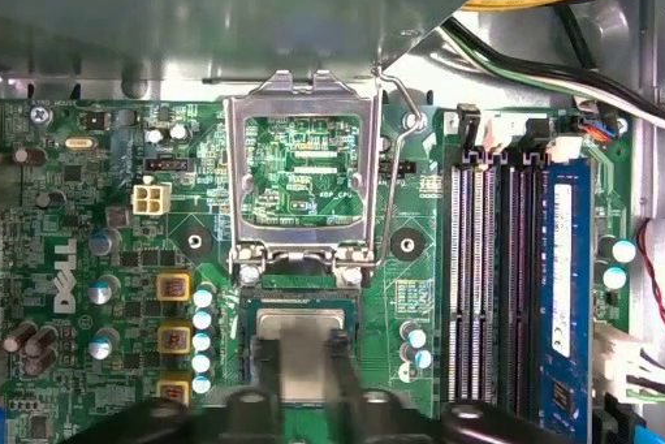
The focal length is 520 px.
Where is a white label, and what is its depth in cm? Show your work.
Location: (562, 237)
Edge pixels: (560, 353), (563, 184)
Apparent span = √((563 - 560)² + (353 - 184)²) = 169 px
Real span ≈ 5.4 cm
Depth = focal length × real span / apparent span = 520 × 5.4 / 169 = 16.6 cm
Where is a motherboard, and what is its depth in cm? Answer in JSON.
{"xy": [120, 289], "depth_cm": 18.3}
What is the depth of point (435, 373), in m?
0.182
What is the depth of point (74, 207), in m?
0.183
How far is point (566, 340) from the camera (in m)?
0.158
